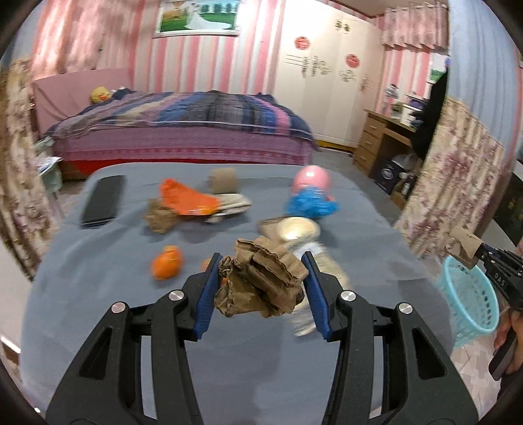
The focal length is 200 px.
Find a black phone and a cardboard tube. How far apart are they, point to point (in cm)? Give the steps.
Black phone: pixel (102, 205), depth ≈ 29.9 cm
Cardboard tube: pixel (222, 179), depth ≈ 39.0 cm
Gap in the image plane ≈ 23.3 cm
Depth gap = 39.0 - 29.9 = 9.1 cm
Straight-line distance = √(gap in the image plane² + depth gap²) = √(23.3² + 9.1²) = 25.0 cm
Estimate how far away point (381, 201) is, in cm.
163.3
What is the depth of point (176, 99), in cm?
158.8
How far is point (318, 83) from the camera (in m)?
2.209
